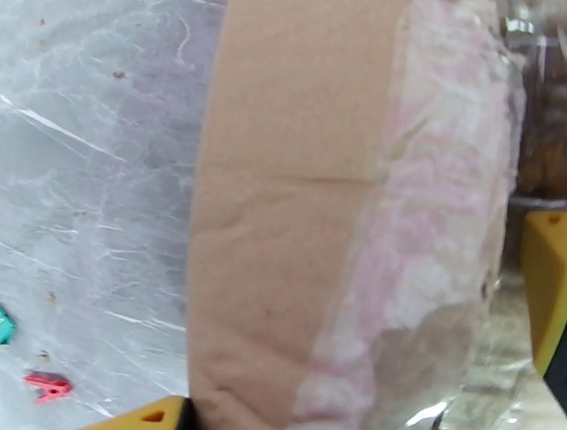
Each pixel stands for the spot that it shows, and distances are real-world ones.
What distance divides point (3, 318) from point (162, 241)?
0.602 ft

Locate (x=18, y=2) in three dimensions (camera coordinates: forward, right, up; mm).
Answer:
(257, -266, 224)

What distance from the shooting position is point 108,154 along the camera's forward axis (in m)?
0.251

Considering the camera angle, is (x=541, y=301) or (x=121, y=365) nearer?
(x=541, y=301)

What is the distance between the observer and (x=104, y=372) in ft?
0.840

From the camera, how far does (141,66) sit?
24.8 centimetres

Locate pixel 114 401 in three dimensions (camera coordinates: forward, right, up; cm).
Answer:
(25.6, -13.6, -15.3)

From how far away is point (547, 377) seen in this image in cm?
6.2

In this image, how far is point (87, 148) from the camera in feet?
0.828

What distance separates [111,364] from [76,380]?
46 millimetres

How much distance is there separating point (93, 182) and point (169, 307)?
0.356 feet

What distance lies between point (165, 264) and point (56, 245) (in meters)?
0.099

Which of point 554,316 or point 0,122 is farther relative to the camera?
point 0,122

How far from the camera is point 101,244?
253mm

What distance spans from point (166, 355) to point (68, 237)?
0.118 metres

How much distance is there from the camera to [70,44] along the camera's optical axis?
0.253m

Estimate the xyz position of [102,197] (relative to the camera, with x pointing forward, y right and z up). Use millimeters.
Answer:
(252, -132, 13)

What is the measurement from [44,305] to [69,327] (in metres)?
0.031

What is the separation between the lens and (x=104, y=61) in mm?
250

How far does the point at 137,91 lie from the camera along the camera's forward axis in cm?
24.9

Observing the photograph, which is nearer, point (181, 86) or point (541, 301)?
point (541, 301)
